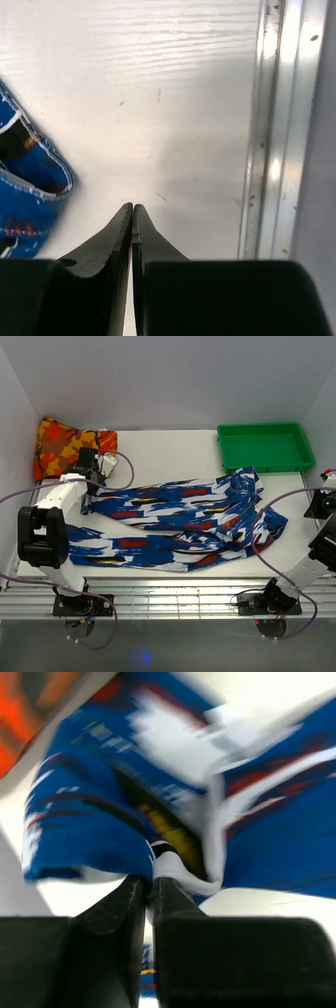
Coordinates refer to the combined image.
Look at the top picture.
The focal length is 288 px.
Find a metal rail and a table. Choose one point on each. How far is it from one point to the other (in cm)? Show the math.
Metal rail: pixel (272, 147), depth ≈ 16.7 cm
Table: pixel (152, 88), depth ≈ 17.0 cm
Offset in the image plane ≈ 7.9 cm
Depth offset = 17.0 - 16.7 = 0.3 cm
Distance = sqrt(offset in the image plane^2 + depth offset^2) = sqrt(7.9^2 + 0.3^2) = 7.9 cm
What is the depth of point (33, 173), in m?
0.200
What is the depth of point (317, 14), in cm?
14.0
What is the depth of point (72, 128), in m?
0.190
